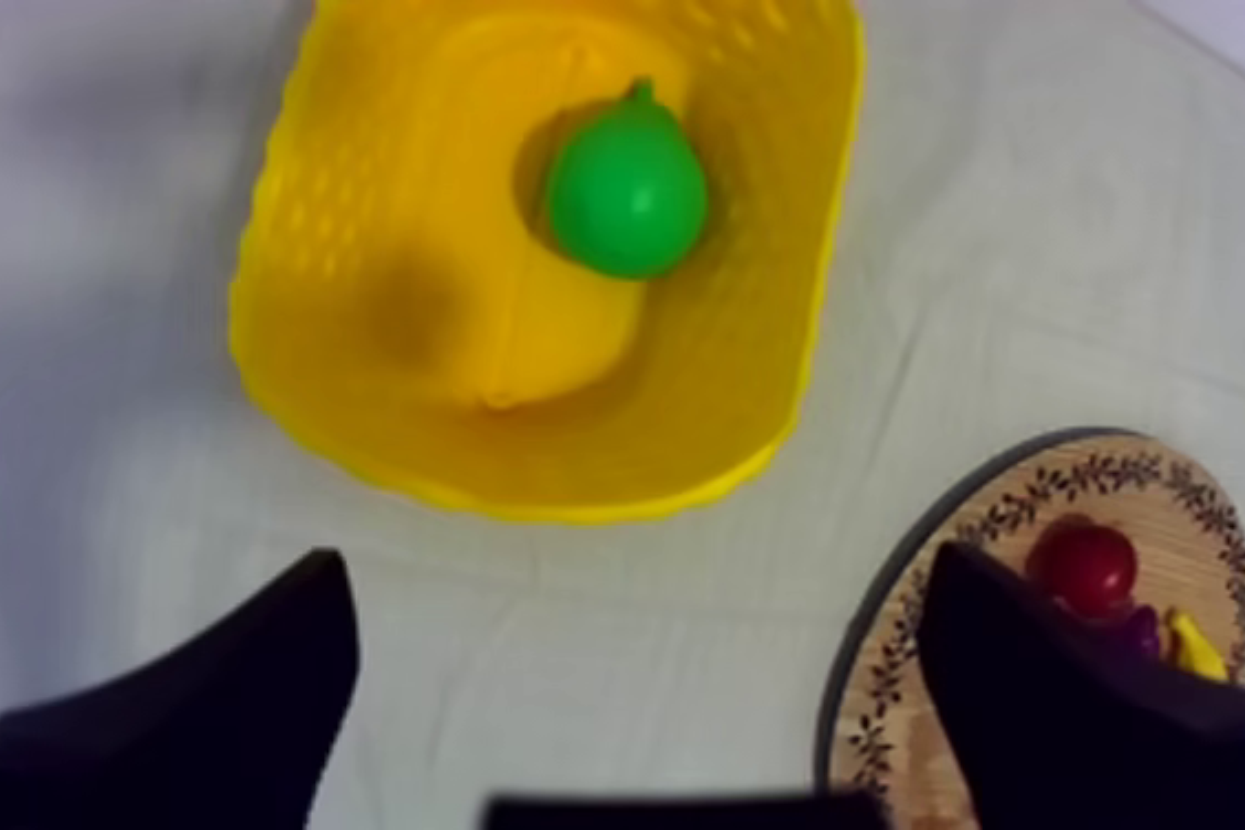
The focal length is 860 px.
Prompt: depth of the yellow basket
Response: 31.8 centimeters

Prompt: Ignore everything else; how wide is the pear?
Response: 6.7 centimeters

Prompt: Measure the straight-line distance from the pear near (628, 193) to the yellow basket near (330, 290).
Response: 12.2 centimeters

